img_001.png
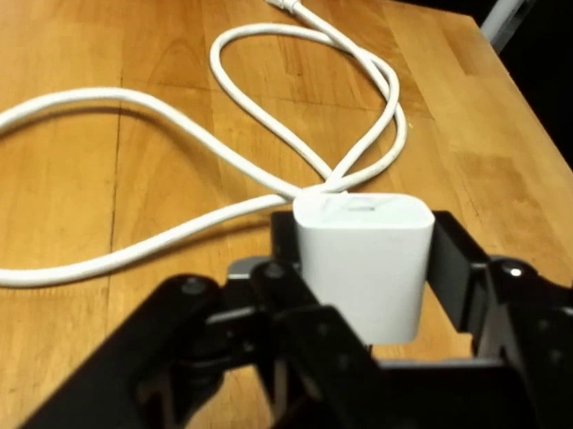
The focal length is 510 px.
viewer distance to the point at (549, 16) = 70.7 centimetres
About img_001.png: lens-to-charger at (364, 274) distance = 15.3 centimetres
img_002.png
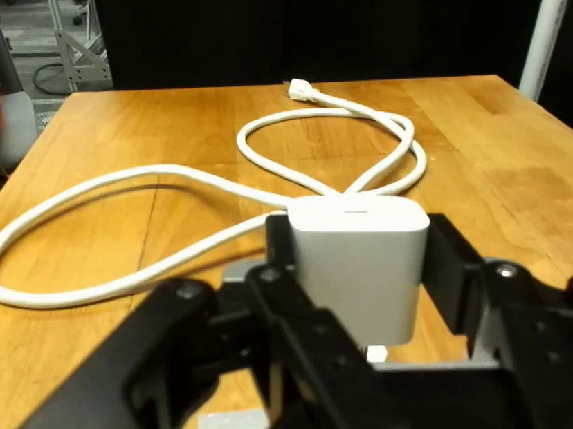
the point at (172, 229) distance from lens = 41.3 centimetres
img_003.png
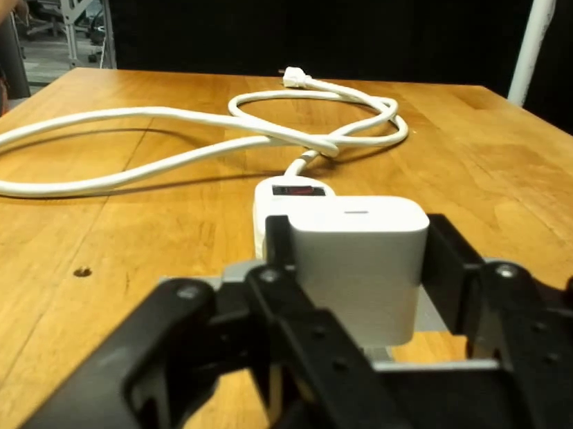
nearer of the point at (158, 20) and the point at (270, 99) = The point at (270, 99)
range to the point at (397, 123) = 53.6 centimetres
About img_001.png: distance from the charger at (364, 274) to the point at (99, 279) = 20.7 centimetres
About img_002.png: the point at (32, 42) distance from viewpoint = 405.3 centimetres
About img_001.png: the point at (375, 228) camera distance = 14.7 centimetres
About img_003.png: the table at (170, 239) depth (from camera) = 31.5 centimetres
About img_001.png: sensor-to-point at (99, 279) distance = 30.6 centimetres
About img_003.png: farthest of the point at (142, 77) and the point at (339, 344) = The point at (142, 77)
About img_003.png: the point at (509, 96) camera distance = 86.2 centimetres
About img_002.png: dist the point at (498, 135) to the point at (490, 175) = 9.6 centimetres
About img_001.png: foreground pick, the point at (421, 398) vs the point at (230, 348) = The point at (421, 398)
